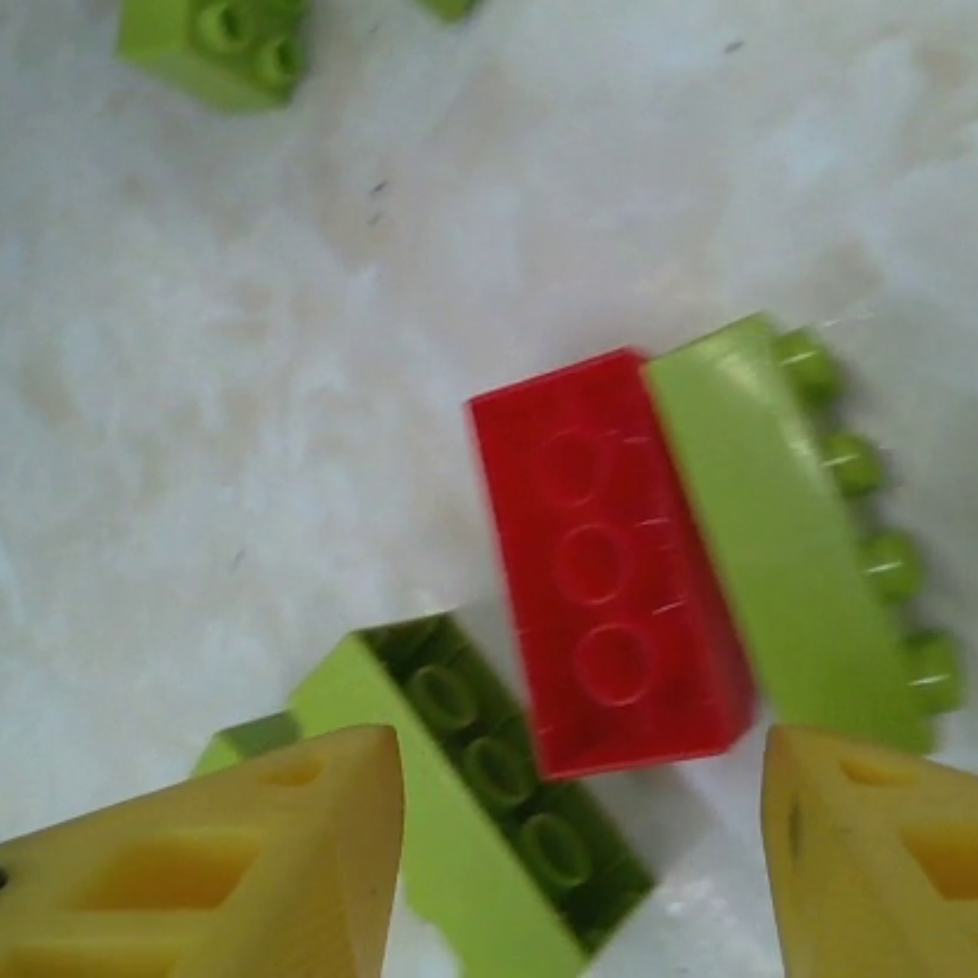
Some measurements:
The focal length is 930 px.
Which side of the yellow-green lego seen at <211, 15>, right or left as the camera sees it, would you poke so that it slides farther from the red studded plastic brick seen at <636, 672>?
Right.
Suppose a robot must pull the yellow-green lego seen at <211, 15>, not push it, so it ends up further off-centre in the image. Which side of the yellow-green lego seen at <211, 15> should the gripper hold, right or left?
Left.
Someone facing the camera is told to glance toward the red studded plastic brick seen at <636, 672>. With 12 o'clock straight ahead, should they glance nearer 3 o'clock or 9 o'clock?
9 o'clock.
